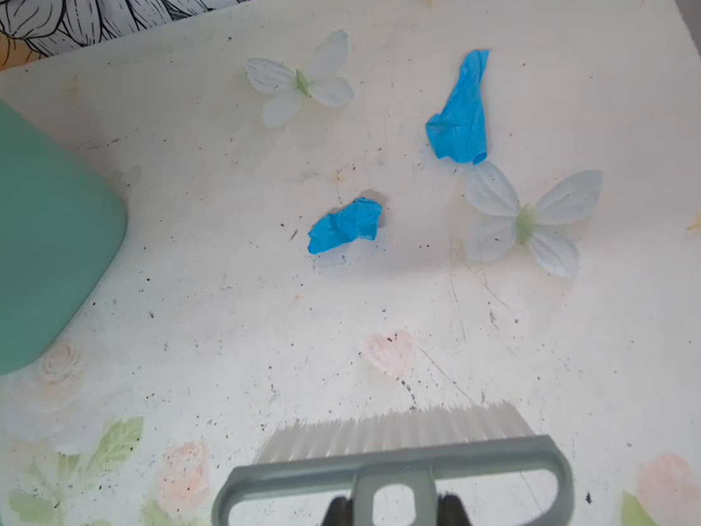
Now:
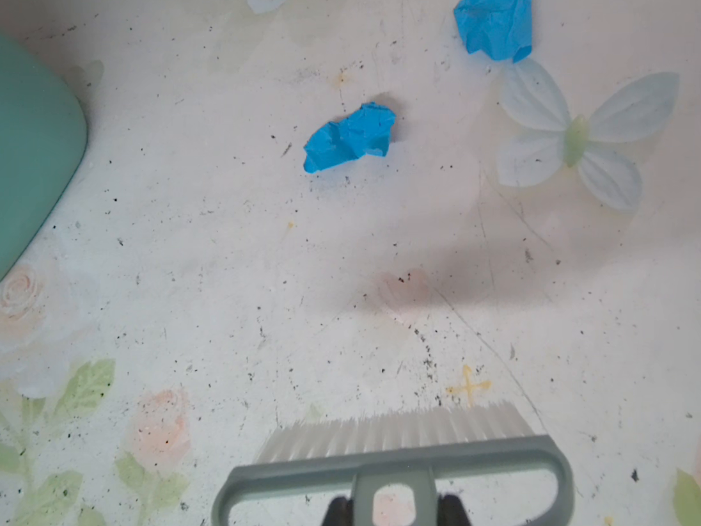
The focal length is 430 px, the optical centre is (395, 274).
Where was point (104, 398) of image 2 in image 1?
[133, 452]
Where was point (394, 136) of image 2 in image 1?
[381, 223]
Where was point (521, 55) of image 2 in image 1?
[479, 159]
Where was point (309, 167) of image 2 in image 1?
[312, 249]
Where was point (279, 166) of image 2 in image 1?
[287, 248]
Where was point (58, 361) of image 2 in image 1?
[93, 420]
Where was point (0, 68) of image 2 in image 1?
[67, 180]
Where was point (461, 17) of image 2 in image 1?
[431, 130]
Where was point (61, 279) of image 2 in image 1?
[98, 349]
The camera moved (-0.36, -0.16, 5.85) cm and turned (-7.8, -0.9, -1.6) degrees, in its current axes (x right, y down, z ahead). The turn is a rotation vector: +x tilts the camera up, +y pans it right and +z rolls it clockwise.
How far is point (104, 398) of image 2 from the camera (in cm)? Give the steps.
In image 1: (133, 452)
Lens distortion: small, but non-square pixels can throw off triangulation
Estimated depth ≈ 28.7 cm
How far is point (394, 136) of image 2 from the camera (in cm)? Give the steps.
In image 1: (381, 223)
Lens distortion: small, but non-square pixels can throw off triangulation
Estimated depth ≈ 28.4 cm
